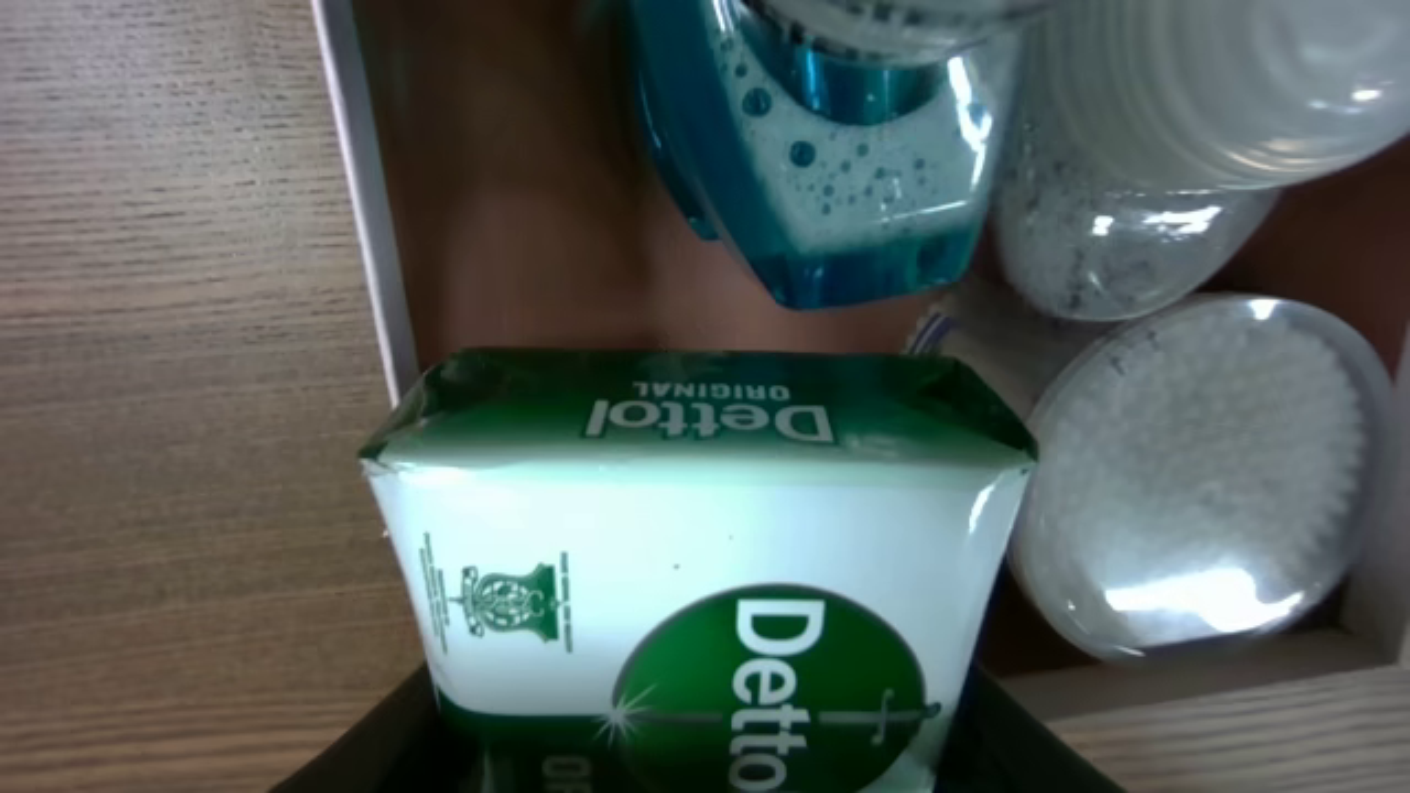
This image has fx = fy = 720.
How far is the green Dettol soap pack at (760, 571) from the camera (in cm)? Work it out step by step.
Physical size ≈ 5.0 cm
Edges: (404, 571), (994, 571)
Apparent size = 994 - 404 = 590 px
Depth = focal length * physical size / apparent size = 720 * 5.0 / 590 = 6.1 cm
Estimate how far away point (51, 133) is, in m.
0.178
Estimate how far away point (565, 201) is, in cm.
19.3
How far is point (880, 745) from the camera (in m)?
0.067
